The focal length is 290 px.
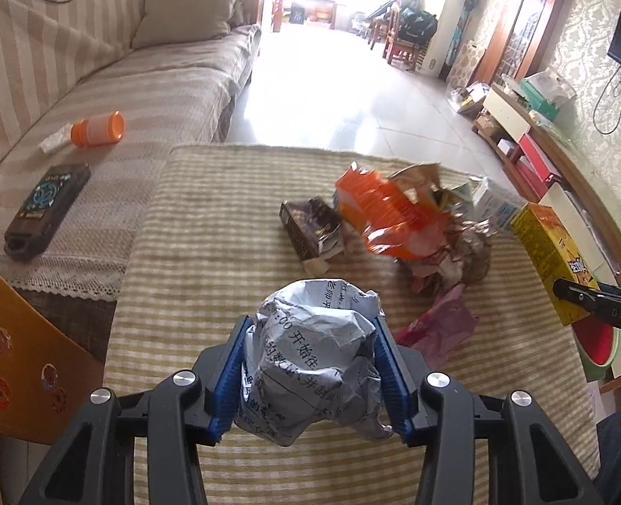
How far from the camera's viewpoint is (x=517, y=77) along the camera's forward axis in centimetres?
146.4

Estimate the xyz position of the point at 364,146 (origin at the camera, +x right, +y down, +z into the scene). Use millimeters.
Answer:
(252, -495, 1287)

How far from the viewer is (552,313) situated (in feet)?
0.949

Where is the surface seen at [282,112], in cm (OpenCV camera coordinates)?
(-14.2, -71.8, 137.9)

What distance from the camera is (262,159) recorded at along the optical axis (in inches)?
14.58

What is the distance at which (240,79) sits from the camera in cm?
97.6

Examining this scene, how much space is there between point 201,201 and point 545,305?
0.455m

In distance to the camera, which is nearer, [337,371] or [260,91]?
[337,371]

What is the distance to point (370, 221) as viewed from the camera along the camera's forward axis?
236 mm

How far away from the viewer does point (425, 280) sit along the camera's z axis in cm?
25.2

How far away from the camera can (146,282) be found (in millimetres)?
237

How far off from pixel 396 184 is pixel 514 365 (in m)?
0.230

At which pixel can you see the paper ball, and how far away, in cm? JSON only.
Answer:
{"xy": [312, 359], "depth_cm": 8.7}

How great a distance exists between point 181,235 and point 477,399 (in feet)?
0.922

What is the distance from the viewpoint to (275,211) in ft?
1.039

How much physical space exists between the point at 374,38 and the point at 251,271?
11.691 feet

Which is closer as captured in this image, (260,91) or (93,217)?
(93,217)

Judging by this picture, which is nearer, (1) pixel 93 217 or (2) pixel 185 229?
(2) pixel 185 229
